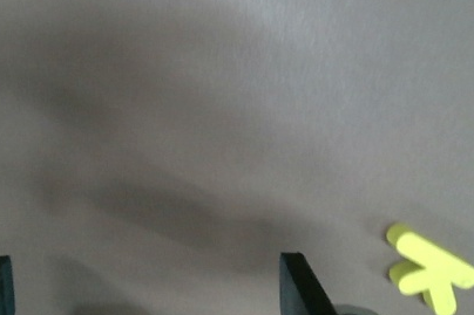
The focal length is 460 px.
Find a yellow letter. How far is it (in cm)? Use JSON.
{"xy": [432, 267], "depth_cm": 16.6}
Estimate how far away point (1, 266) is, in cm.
14.1
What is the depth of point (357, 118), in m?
0.163
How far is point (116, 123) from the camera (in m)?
0.162
